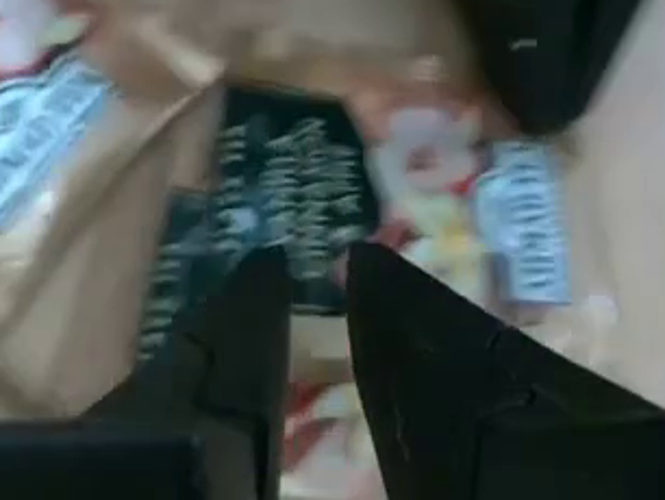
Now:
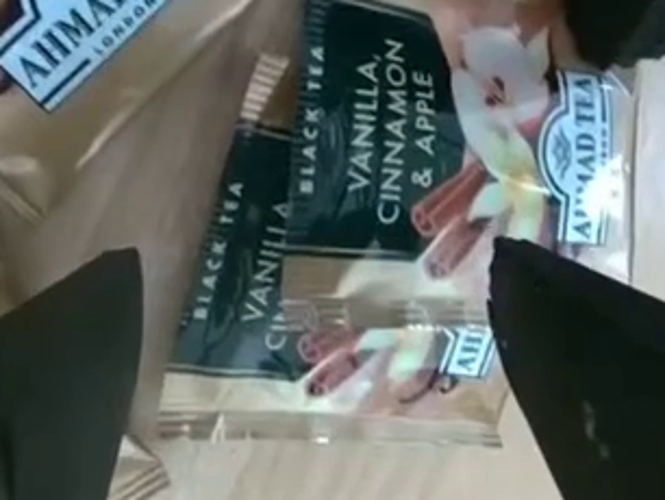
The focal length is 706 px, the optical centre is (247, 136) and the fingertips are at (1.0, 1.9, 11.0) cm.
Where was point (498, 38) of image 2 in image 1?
[421, 113]
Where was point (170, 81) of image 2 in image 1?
[108, 191]
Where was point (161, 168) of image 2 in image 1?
[105, 271]
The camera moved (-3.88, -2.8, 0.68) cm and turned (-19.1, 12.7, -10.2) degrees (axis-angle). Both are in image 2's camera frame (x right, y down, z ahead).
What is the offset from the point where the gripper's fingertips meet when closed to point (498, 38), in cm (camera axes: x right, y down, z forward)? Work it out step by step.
Match in image 1: (421, 113)
Lens distortion: small
With the camera's turn undone = (421, 113) rotated by (19.1, -12.7, 10.2) degrees = (289, -110)
Shift in x = 289 - 498 = -209 px
Pixels from centre = 289 - 247 = 42 px
Depth = (focal length * move right - pixels from centre * move ahead) / shift = (706 * (-3.88) - 42 * 0.68) / (-209) = (-2739.28 - 28.56) / (-209) = -2767.84 / (-209) = 13.2 cm
Right of the camera = (x - centre x) * depth / focal length = (498 - 247) * 13.2 / 706 = 4.7 cm
Down from the camera = (y - centre y) * depth / focal length = (38 - 136) * 13.2 / 706 = -1.8 cm
From the fingertips = (right, down, depth) - fingertips = (4.7, -1.8, 13.2) - (1.0, 1.9, 11.0) = (3.7, -3.7, 2.2) cm
Between the fingers? no
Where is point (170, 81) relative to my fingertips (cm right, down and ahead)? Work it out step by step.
Match in image 1: (108, 191)
Lens distortion: small
With the camera's turn undone = (108, 191) rotated by (19.1, -12.7, 10.2) degrees = (-61, -97)
Shift in x = -61 - 170 = -231 px
Pixels from centre = -61 - 247 = -308 px
Depth = (focal length * move right - pixels from centre * move ahead) / shift = (706 * (-3.88) - (-308) * 0.68) / (-231) = (-2739.28 - (-209.44)) / (-231) = -2529.84 / (-231) = 11.0 cm
Right of the camera = (x - centre x) * depth / focal length = (170 - 247) * 11.0 / 706 = -1.2 cm
Down from the camera = (y - centre y) * depth / focal length = (81 - 136) * 11.0 / 706 = -0.9 cm
From the fingertips = (right, down, depth) - fingertips = (-1.2, -0.9, 11.0) - (1.0, 1.9, 11.0) = (-2.2, -2.8, 0.0) cm
Between the fingers? no
